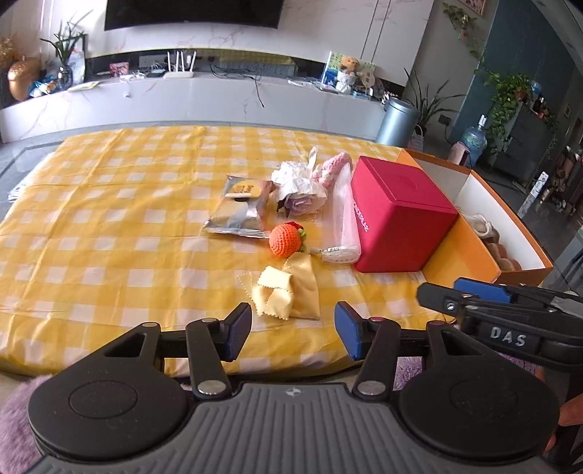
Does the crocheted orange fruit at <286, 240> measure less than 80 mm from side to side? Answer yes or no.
Yes

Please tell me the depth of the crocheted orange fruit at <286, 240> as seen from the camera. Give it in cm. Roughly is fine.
~32 cm

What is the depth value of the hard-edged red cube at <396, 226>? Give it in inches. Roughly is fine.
~12 in

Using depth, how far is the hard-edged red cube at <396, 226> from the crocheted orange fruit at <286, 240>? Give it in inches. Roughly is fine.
~5 in

